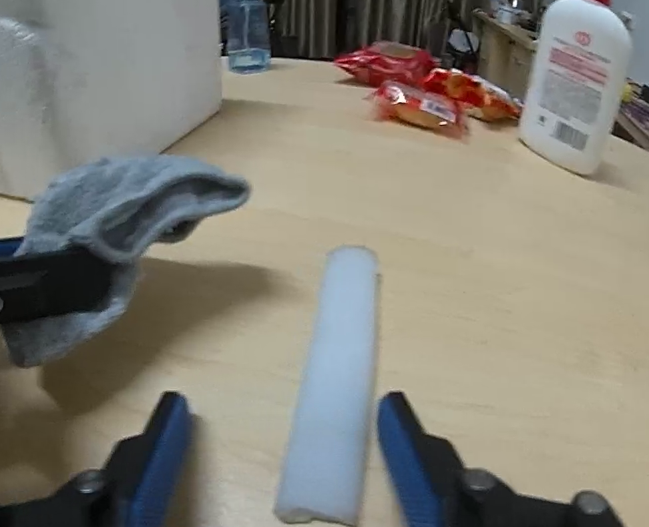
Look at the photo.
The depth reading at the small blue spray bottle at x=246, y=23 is 39.1 cm.
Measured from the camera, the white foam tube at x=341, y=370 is 12.9 cm away.
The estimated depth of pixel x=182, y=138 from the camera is 27.6 cm.
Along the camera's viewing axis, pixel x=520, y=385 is 13.7 cm out.
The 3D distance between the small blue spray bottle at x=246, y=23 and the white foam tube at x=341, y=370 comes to 40.8 cm.
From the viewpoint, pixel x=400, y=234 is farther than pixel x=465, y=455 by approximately 8.5 cm.
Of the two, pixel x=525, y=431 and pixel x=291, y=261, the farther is pixel x=291, y=261.
